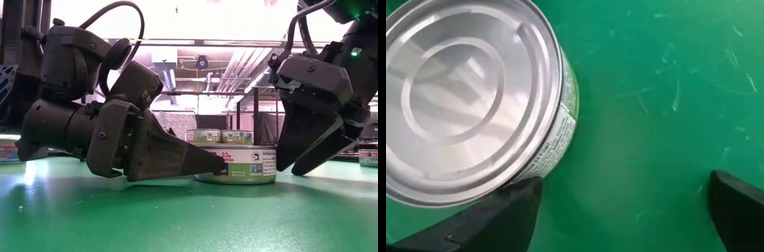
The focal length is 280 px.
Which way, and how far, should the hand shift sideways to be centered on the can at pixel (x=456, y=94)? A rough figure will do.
left by 7 cm
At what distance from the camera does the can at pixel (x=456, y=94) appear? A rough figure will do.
~11 cm
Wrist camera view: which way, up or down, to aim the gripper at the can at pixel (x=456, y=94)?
up
